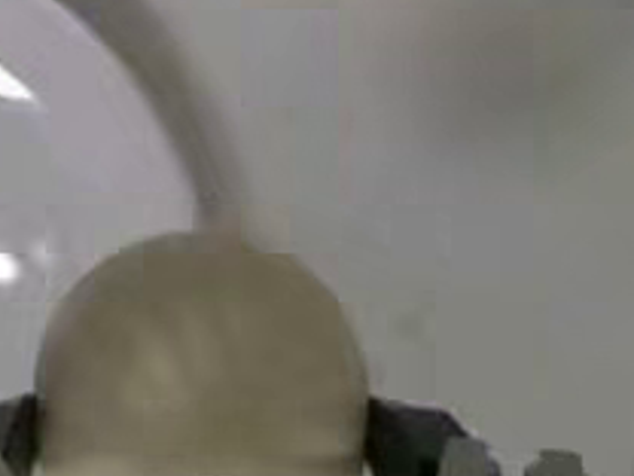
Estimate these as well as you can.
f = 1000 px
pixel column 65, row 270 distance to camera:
416 millimetres
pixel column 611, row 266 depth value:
504 millimetres
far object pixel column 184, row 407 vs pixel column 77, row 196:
pixel column 77, row 196
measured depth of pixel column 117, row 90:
391 millimetres
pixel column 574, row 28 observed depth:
464 millimetres
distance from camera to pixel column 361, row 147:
449 millimetres
